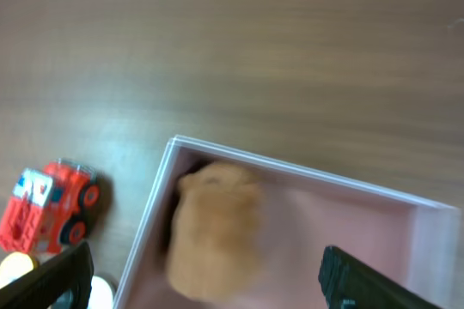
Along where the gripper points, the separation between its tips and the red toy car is 144 mm.
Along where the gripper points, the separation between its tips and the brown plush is 67 mm.
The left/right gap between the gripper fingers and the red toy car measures 147 mm left.
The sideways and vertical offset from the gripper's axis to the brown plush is 0 mm right and 76 mm down.
